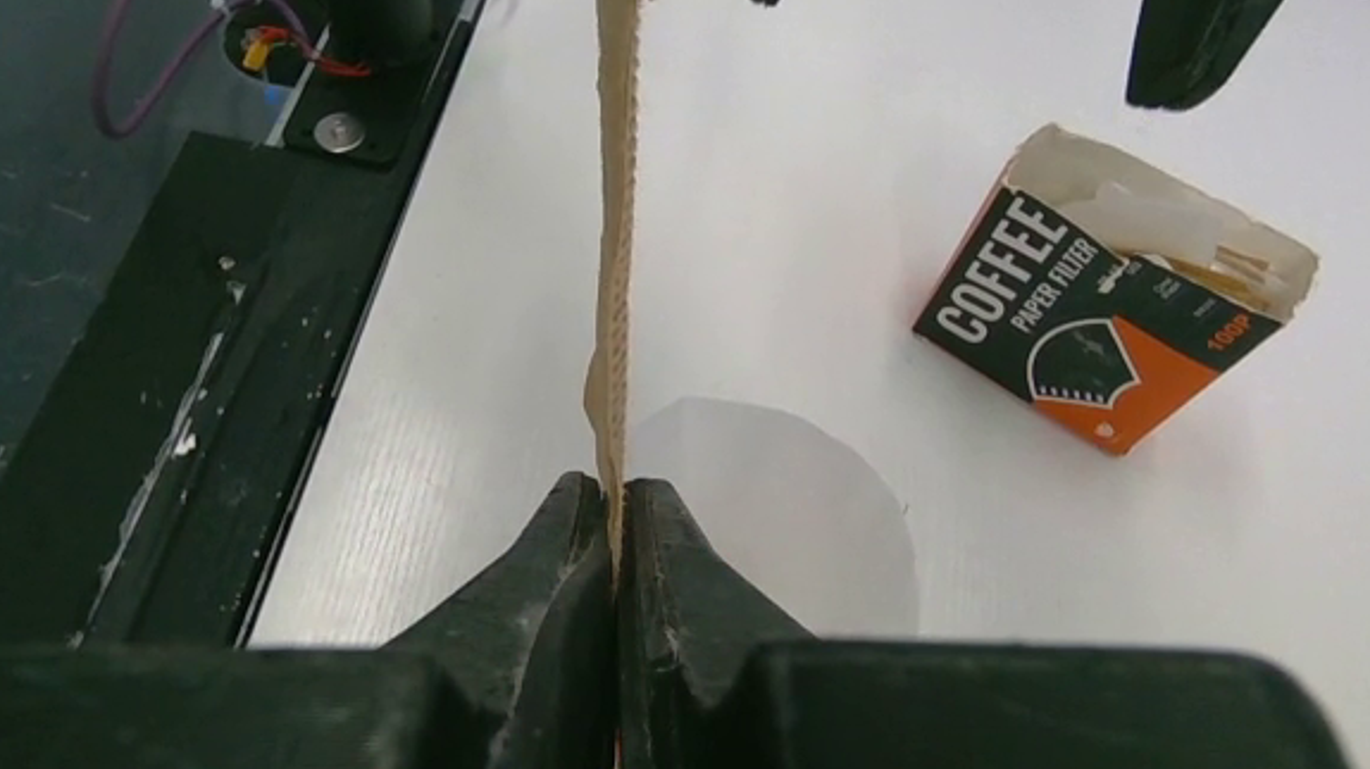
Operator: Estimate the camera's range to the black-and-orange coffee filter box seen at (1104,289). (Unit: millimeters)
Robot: 434mm from the camera.
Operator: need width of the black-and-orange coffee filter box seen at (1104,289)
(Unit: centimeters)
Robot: I'd say 13.3cm.
